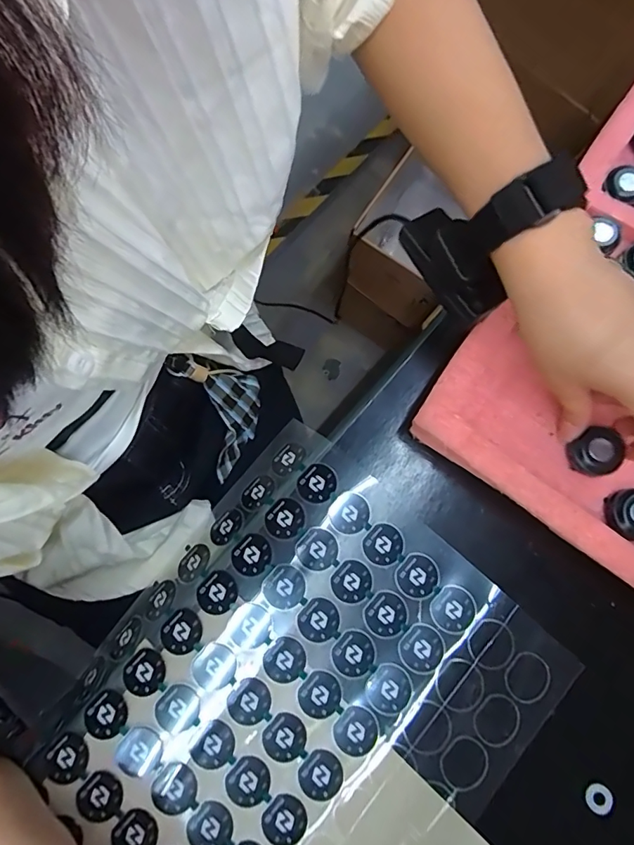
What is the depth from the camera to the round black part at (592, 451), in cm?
27.5
